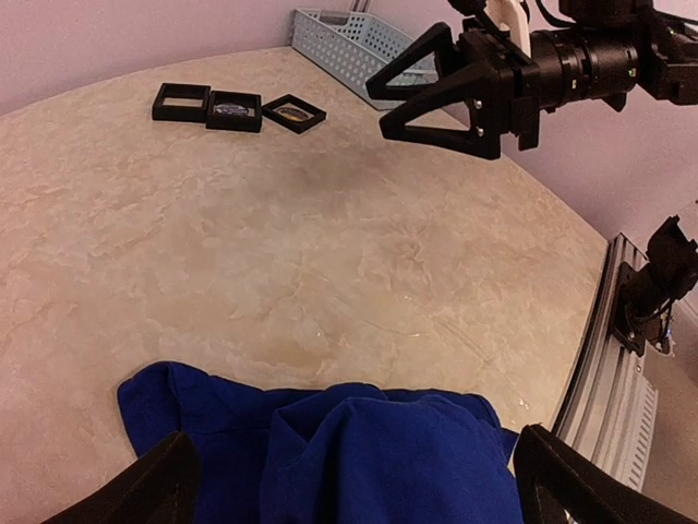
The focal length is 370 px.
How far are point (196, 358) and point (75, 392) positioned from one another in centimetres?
9.4

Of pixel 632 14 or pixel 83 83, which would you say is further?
pixel 83 83

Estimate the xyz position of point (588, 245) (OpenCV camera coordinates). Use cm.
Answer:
(38.5, -2.2, 53.0)

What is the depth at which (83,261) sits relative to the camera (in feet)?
0.879

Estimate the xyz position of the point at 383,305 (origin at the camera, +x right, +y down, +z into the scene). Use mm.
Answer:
(31, 41, 336)

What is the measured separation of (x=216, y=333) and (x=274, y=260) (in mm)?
88

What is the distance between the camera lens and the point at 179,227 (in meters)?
0.323

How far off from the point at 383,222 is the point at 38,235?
13.71 inches

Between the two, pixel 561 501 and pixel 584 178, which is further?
pixel 584 178

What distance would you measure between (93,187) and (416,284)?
1.106ft

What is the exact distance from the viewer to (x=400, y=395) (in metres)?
0.274

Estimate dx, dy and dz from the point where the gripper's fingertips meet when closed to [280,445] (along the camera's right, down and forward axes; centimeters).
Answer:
(-3.5, 4.5, 8.8)

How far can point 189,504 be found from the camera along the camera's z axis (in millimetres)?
85

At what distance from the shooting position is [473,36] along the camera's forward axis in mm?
220

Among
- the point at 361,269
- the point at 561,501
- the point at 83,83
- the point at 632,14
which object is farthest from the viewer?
the point at 83,83

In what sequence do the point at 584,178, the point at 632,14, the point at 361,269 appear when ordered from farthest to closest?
the point at 584,178 > the point at 361,269 > the point at 632,14

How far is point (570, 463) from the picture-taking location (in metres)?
0.071

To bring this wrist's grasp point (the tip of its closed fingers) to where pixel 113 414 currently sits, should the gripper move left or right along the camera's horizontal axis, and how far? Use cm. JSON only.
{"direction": "left", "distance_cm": 15.6}

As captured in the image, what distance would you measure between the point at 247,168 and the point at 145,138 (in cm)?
13.2

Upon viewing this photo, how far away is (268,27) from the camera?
0.628 meters

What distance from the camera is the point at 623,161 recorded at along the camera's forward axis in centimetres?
55.3

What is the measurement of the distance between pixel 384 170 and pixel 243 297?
26.1cm

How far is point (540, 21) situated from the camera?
1.737 feet

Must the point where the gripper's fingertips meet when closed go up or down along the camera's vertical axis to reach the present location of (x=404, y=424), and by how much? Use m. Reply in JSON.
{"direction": "down", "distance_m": 0.031}

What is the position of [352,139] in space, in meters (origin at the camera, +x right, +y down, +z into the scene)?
(0.006, -0.163, 0.505)

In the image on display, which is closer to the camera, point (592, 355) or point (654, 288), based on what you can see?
point (592, 355)

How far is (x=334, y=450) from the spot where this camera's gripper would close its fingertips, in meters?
0.072
